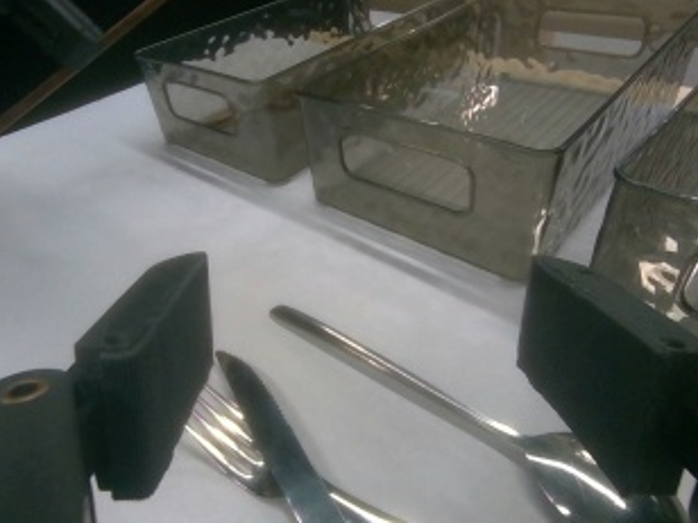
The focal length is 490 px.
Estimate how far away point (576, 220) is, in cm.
27.1
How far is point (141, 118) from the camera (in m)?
0.48
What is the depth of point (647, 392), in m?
0.07
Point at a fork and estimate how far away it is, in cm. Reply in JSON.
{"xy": [216, 426], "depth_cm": 20.6}
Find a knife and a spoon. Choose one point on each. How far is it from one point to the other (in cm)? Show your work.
Knife: at (277, 442), depth ≈ 18.7 cm
Spoon: at (576, 487), depth ≈ 17.1 cm
Gap in the image plane ≈ 10.7 cm
Depth gap = 18.7 - 17.1 = 1.6 cm
Total distance = √(gap in the image plane² + depth gap²) = √(10.7² + 1.6²) = 10.8 cm
